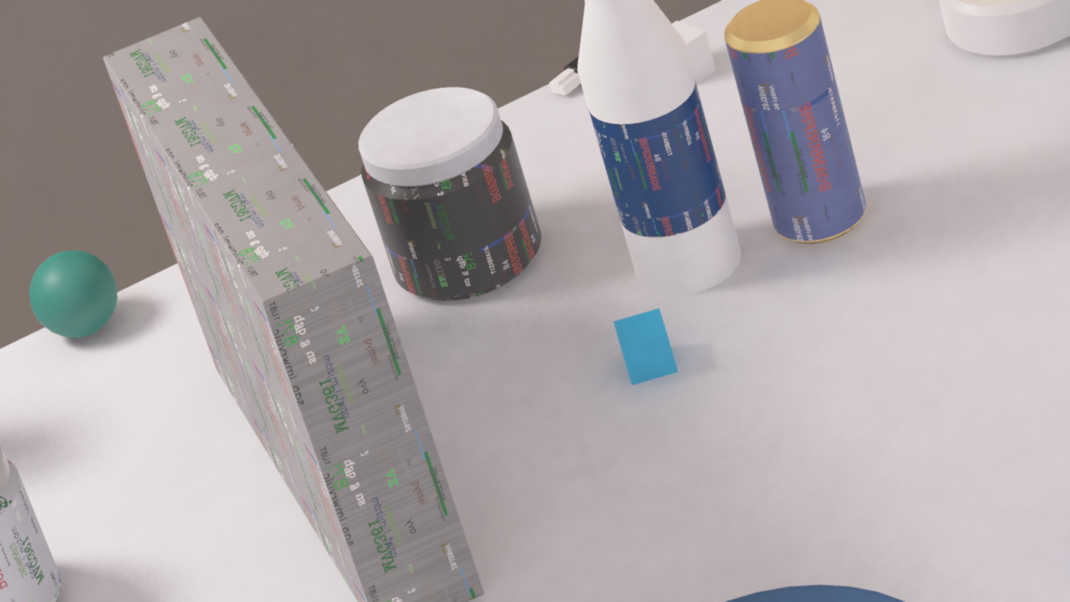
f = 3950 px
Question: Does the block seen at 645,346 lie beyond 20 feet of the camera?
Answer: no

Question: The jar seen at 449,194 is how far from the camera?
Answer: 7.2 feet

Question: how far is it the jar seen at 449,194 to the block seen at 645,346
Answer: 0.5 feet

